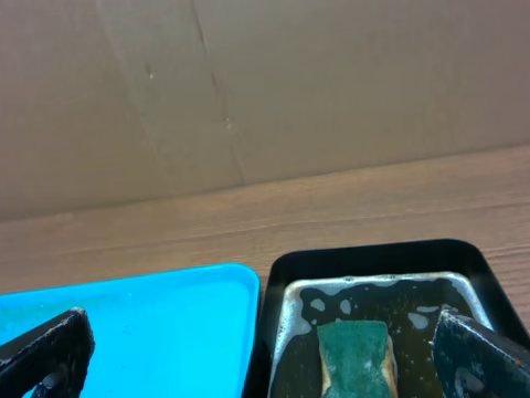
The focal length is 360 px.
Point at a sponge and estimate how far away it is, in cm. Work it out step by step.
Location: (358, 360)
Endpoints: (322, 361), (393, 358)
Span in pixels = √((393 - 322)² + (361 - 358)²) = 71 px
Real span ≈ 5.1 cm
Depth = focal length × real span / span in pixels = 360 × 5.1 / 71 = 25.9 cm
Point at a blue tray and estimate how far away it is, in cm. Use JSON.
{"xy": [171, 318], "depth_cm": 37.6}
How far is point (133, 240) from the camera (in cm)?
56.7
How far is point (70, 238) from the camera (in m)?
0.632
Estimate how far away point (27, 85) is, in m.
0.625
